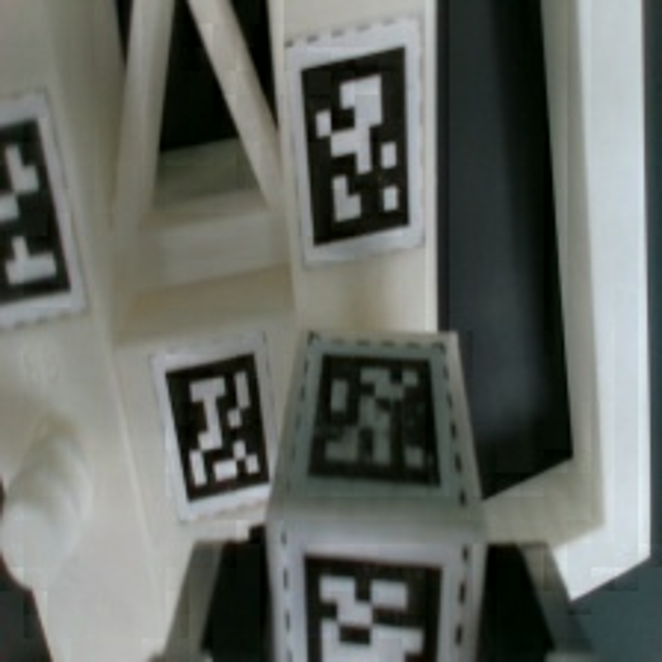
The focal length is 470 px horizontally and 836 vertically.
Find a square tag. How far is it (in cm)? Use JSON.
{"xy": [356, 93], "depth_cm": 11.0}
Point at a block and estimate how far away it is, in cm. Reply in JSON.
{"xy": [376, 533], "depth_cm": 7.0}
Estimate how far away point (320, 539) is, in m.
0.070
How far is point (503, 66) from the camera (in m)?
0.185
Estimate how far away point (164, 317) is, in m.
0.125
